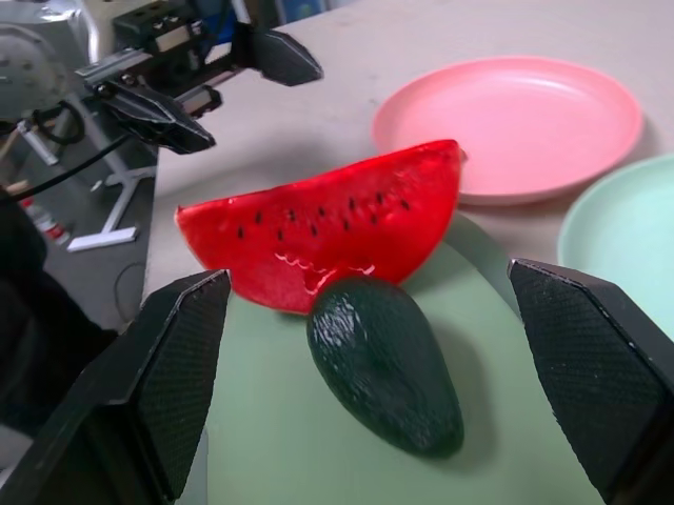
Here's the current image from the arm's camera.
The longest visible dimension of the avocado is 8.6 cm.
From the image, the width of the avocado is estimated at 4.9 cm.
